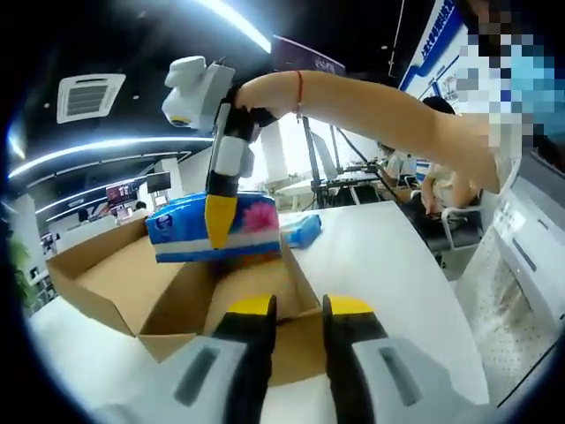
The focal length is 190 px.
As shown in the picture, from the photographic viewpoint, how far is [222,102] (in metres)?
0.147

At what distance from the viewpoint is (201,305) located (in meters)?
0.235

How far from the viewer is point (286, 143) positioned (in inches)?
176.34

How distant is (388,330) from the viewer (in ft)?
0.530

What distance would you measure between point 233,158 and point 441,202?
1089 millimetres

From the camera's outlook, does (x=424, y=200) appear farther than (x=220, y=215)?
Yes

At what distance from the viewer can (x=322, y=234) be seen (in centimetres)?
52.2

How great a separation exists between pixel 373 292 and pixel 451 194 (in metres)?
0.863

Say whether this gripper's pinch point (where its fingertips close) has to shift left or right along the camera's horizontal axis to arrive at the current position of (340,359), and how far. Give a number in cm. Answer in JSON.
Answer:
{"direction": "right", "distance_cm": 2.1}

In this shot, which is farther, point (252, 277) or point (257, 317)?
point (252, 277)

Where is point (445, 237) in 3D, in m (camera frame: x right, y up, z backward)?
(0.751, -0.114, -0.707)

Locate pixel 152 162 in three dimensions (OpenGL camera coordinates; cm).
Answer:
(-476.1, 170.6, -460.3)

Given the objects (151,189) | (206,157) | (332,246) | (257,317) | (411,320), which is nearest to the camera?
(257,317)

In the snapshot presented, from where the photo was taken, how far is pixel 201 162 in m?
5.131

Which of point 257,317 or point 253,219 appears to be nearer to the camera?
point 257,317

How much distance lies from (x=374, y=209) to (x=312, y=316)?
61.7 centimetres

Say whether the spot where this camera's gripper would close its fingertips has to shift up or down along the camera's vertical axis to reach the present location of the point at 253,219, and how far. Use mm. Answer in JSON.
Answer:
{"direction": "up", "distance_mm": 46}

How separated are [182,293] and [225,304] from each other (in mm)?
88

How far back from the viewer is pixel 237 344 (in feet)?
0.195

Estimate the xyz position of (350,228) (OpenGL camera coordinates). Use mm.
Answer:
(158, -40, -520)

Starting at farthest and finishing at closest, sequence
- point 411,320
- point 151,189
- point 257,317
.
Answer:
point 151,189 → point 411,320 → point 257,317

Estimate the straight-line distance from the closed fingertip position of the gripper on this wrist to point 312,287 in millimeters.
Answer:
178

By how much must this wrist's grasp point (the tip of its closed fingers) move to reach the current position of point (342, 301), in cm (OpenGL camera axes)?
(3.0, -0.2, 2.4)

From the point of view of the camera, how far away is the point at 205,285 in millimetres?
273

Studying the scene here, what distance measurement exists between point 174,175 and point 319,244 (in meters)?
6.080

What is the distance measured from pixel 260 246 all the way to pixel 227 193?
0.202ft

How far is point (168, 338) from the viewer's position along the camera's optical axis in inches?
3.77
